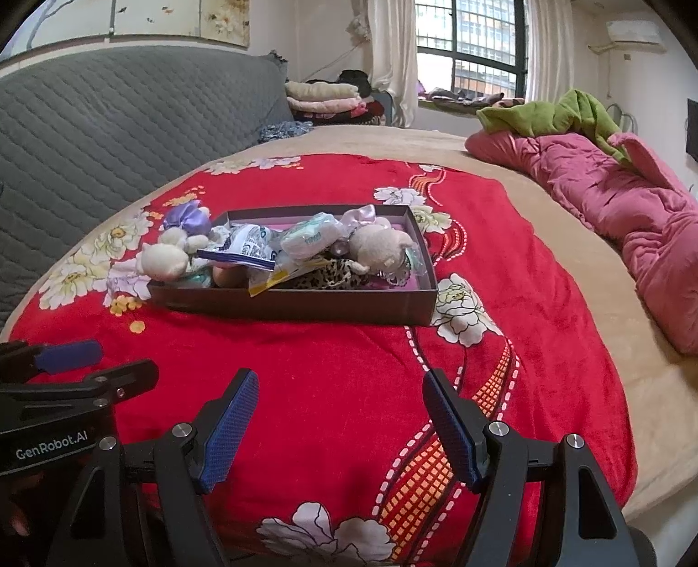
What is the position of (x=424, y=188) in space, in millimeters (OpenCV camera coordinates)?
(161, -203, 561)

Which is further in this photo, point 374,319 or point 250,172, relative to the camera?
point 250,172

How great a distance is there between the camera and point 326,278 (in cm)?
25.9

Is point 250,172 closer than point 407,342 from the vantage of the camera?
No

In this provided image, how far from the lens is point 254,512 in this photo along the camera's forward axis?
0.419 feet

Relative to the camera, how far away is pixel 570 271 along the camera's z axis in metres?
0.351

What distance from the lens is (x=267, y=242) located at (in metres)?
0.266

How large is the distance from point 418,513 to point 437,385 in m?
0.106

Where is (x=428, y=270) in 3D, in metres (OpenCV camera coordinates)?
(0.079, -0.013, 0.272)

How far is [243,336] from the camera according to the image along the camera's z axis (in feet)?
0.805

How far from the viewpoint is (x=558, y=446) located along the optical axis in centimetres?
6.1

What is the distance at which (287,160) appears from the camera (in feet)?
2.402

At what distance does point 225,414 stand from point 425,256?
258 millimetres

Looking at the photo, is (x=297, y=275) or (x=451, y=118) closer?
(x=297, y=275)

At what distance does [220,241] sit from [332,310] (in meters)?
0.155

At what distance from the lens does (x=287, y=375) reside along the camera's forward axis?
0.701ft

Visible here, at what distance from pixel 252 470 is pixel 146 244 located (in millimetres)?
409

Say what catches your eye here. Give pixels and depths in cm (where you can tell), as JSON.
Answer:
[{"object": "leopard-print cloth", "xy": [330, 273], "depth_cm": 26.0}, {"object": "shallow dark cardboard box", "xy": [302, 305], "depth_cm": 24.6}, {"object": "crumpled pink quilt", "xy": [631, 227]}]
